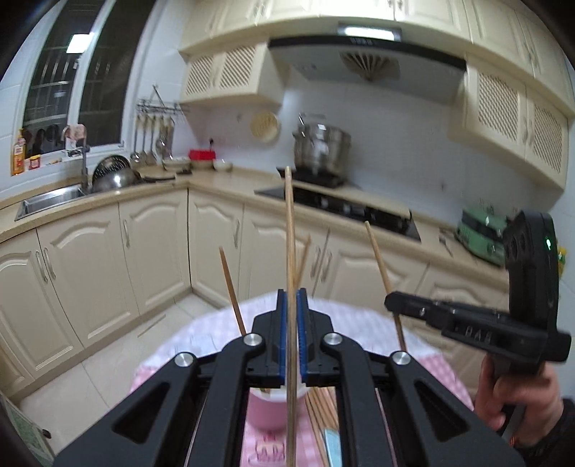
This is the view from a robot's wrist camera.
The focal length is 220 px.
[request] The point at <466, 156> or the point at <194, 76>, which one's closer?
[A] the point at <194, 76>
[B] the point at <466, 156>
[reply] [B] the point at <466, 156>
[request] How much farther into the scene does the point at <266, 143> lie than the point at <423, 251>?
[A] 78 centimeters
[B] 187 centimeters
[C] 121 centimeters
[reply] [A] 78 centimeters
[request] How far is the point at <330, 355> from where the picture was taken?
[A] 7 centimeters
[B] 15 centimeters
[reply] [A] 7 centimeters
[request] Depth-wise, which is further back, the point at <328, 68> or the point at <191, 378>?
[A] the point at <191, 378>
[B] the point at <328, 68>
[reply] [B] the point at <328, 68>
